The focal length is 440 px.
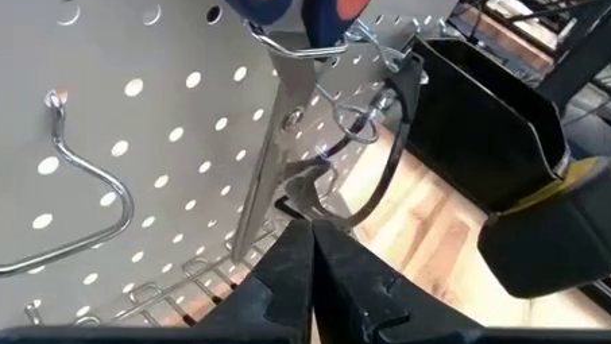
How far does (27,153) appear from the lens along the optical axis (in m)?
0.142

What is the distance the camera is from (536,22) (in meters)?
1.955

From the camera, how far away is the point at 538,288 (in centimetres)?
25.8

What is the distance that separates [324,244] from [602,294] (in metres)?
0.670

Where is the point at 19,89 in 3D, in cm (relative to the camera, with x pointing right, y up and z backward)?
(-8.7, 2.5, -12.7)

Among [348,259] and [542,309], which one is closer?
[348,259]

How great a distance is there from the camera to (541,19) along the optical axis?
2003mm

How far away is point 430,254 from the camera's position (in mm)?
511

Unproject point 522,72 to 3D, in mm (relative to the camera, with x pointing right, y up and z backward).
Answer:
(827, 382, -1717)

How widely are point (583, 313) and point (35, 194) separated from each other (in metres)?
0.640

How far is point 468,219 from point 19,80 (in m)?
0.583

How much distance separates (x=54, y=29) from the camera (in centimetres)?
12.5

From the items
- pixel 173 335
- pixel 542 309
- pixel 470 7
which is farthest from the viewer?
pixel 470 7

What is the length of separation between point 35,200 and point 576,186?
0.264 m

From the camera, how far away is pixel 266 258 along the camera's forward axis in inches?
3.21

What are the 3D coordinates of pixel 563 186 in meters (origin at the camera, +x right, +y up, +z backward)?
(0.147, -0.008, -0.260)

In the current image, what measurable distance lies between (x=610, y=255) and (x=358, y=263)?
216 mm

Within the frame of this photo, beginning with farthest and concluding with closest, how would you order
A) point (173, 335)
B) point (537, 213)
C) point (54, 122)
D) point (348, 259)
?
point (537, 213) > point (54, 122) > point (348, 259) > point (173, 335)

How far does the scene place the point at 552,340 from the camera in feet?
0.121

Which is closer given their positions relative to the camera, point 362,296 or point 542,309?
point 362,296

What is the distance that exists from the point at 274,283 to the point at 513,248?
232 mm

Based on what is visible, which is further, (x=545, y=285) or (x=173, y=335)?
(x=545, y=285)

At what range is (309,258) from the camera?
8.3 centimetres
